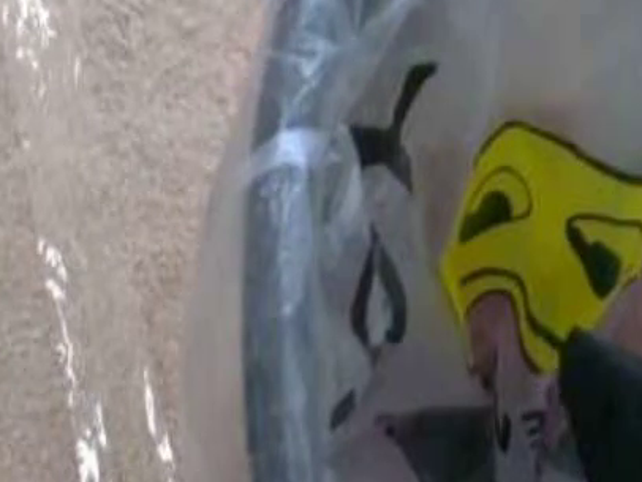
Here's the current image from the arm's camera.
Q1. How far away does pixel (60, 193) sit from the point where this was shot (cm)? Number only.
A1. 37.8

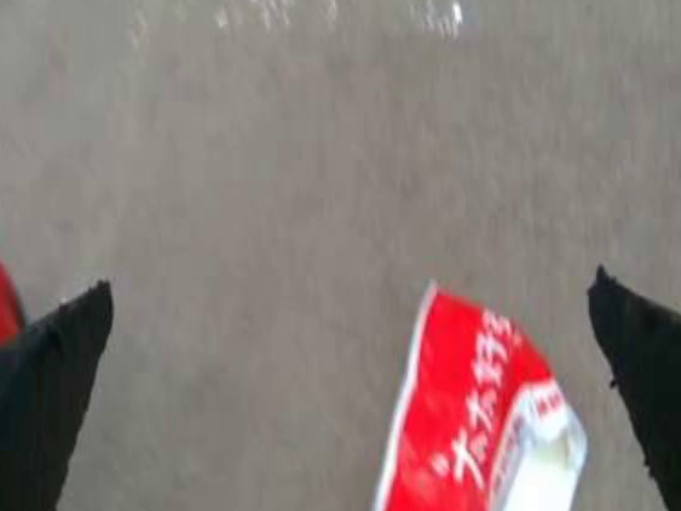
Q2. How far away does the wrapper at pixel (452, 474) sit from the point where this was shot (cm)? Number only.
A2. 33.2

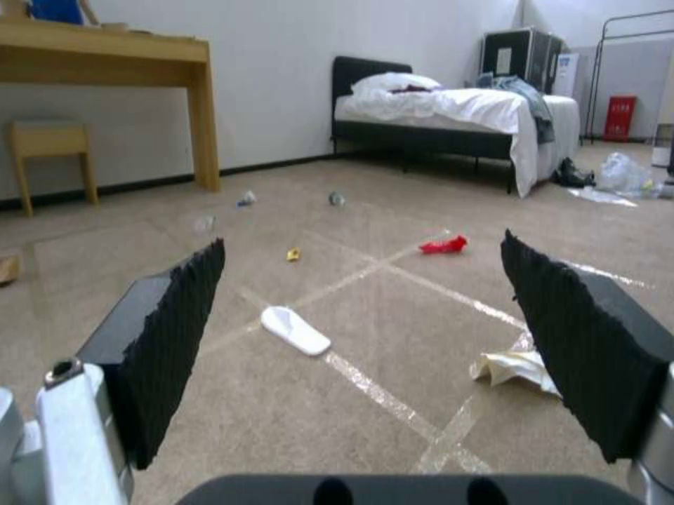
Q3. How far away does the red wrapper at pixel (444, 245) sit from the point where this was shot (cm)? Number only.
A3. 158.7

